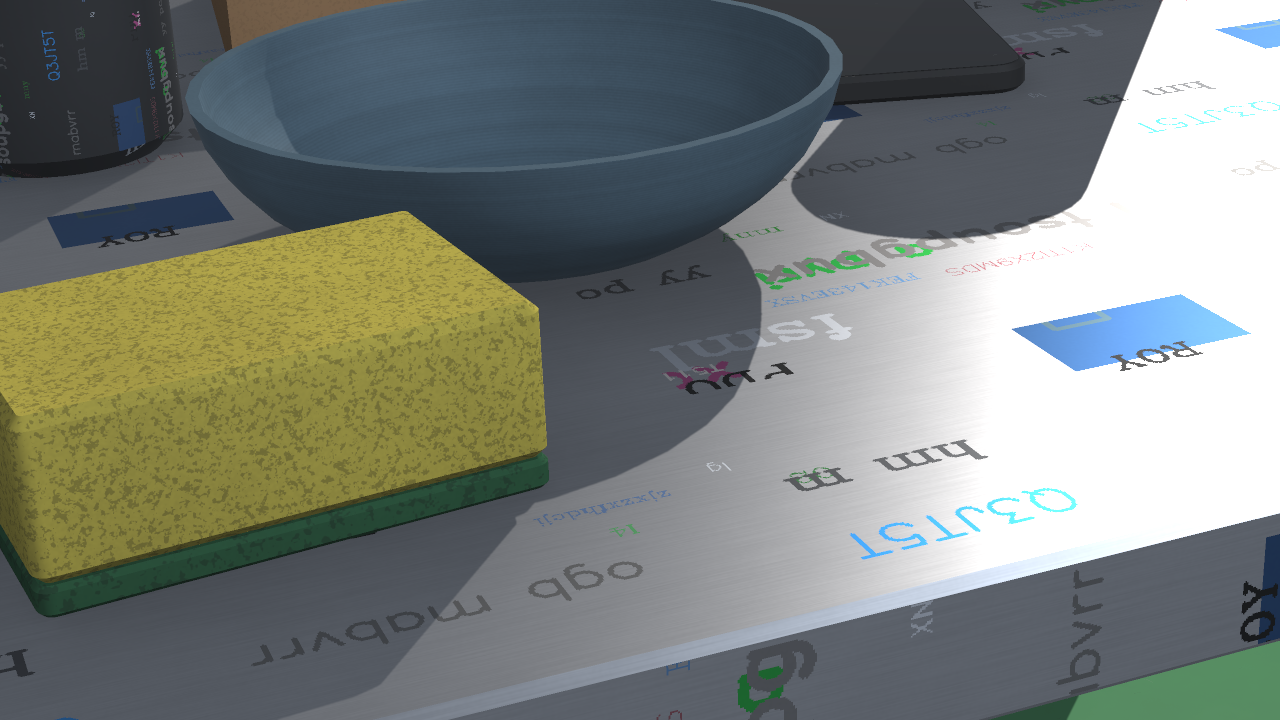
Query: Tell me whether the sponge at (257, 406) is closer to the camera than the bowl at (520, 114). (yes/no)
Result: Yes
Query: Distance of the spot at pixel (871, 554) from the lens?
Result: 38.4 centimetres
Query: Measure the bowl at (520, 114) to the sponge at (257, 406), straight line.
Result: 22.1 centimetres
